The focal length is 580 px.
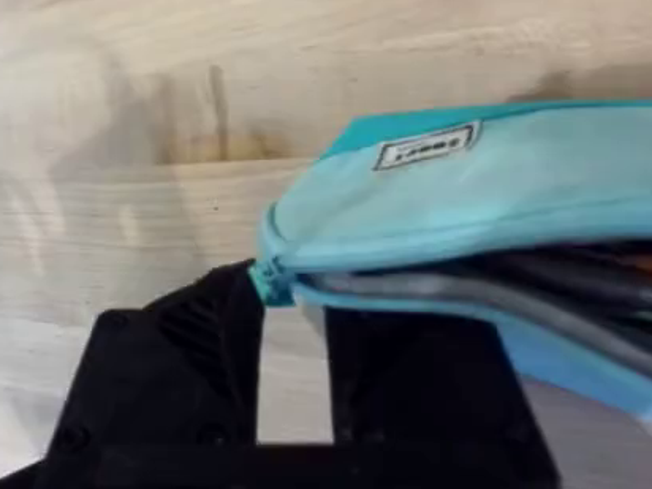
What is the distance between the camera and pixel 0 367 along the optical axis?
0.365 metres

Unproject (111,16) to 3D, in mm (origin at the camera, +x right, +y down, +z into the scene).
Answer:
(-113, -121, 297)

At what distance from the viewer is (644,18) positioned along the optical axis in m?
0.201

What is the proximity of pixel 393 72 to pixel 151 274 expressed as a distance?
0.162m

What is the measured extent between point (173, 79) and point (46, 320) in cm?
16.8

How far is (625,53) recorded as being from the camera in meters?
0.204

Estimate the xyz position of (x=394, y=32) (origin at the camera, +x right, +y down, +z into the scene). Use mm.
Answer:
(28, -87, 236)

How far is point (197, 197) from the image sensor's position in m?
0.285

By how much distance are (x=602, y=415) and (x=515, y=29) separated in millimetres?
146

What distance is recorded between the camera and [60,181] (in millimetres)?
325

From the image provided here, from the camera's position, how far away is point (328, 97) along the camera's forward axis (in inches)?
9.89

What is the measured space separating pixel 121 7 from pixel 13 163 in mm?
121

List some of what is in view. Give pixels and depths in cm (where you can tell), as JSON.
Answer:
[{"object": "bag", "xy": [535, 195]}, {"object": "pens", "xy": [598, 280]}, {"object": "table", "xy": [92, 53], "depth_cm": 30.5}, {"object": "small white label", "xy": [424, 146]}]

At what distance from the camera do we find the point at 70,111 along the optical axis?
316mm

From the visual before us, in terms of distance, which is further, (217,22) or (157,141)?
(157,141)

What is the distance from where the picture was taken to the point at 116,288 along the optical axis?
1.031 feet

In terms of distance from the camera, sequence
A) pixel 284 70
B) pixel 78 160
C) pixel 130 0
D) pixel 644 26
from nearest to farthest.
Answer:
pixel 644 26
pixel 284 70
pixel 130 0
pixel 78 160
